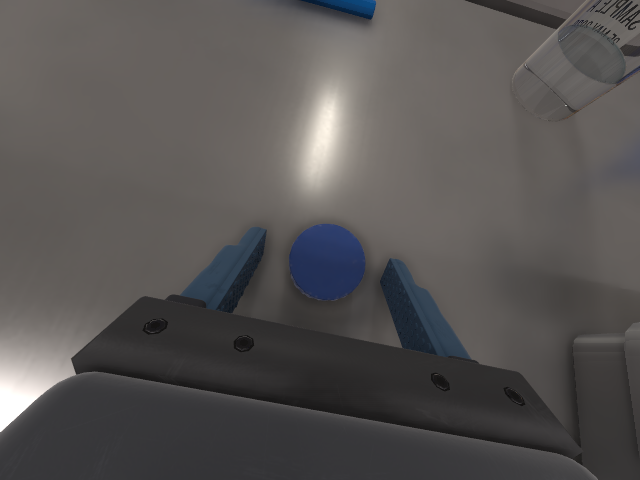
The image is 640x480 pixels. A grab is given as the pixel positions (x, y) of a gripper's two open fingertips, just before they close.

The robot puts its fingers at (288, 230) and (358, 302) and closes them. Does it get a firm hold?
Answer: Yes

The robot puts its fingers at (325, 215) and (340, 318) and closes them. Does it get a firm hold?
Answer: Yes

